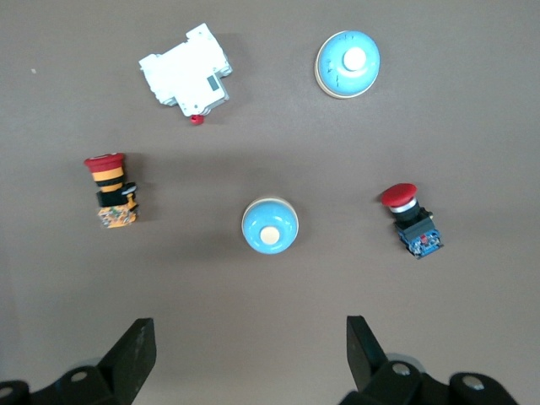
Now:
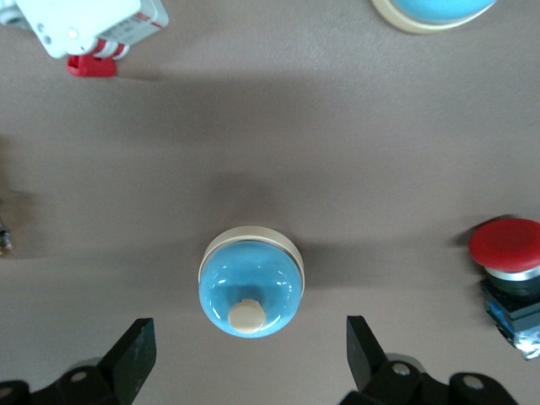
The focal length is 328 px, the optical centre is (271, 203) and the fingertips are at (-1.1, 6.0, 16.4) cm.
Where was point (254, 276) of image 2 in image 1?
[272, 218]
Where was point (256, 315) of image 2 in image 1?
[274, 234]
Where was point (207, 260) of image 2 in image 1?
[247, 213]
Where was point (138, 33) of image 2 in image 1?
[217, 104]
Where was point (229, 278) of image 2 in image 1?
[258, 219]
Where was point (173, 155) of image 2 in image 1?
[229, 160]
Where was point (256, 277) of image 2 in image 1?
[272, 218]
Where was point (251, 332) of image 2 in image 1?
[271, 244]
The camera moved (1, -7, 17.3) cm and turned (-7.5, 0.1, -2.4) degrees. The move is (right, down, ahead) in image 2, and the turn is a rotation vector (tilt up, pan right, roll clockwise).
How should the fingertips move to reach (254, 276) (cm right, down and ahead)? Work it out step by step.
Same point in image 1: (272, 218)
Lens distortion: small
With the camera's turn undone = (272, 218) rotated by (7.5, -0.1, 2.4) degrees = (272, 175)
Parallax in y = 175 - 276 = -101 px
Pixels from centre = 175 - 203 = -28 px
Depth = (focal length × move down - pixels from centre × move ahead) / parallax = (328 × (-7) - (-28) × 17.3) / (-101) = (-2296 - (-484.4)) / (-101) = -1811.6 / (-101) = 17.9 cm
Right of the camera = (x - centre x) × depth / focal length = (254 - 271) × 17.9 / 328 = -0.9 cm
Down from the camera = (y - centre y) × depth / focal length = (276 - 203) × 17.9 / 328 = 4.0 cm
From the fingertips = (right, down, depth) - fingertips = (-0.9, 4.0, 17.9) - (-1.1, 6.0, 16.4) = (0.2, -2.0, 1.5) cm
Is that point where the fingertips would close? no
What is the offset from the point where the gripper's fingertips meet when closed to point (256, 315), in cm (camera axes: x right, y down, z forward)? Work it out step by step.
Same point in image 1: (274, 234)
Lens distortion: small
With the camera's turn undone = (274, 234) rotated by (7.5, -0.1, 2.4) degrees = (273, 191)
Parallax in y = 191 - 315 = -124 px
Pixels from centre = 191 - 203 = -12 px
Depth = (focal length × move down - pixels from centre × move ahead) / parallax = (328 × (-7) - (-12) × 17.3) / (-124) = (-2296 - (-207.6)) / (-124) = -2088.4 / (-124) = 16.8 cm
Right of the camera = (x - centre x) × depth / focal length = (256 - 271) × 16.8 / 328 = -0.8 cm
Down from the camera = (y - centre y) × depth / focal length = (315 - 203) × 16.8 / 328 = 5.7 cm
From the fingertips = (right, down, depth) - fingertips = (-0.8, 5.7, 16.8) - (-1.1, 6.0, 16.4) = (0.3, -0.3, 0.4) cm
Is that point where the fingertips would close? maybe
